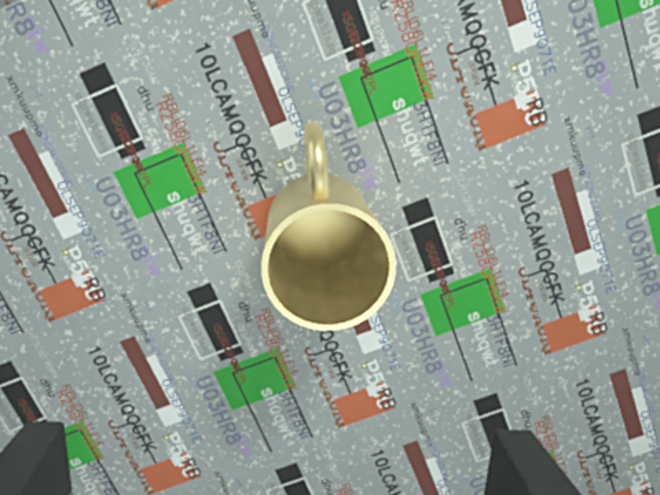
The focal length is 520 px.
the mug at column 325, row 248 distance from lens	348 millimetres
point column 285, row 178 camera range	335 millimetres
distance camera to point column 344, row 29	310 millimetres
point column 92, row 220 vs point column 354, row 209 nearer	point column 354, row 209
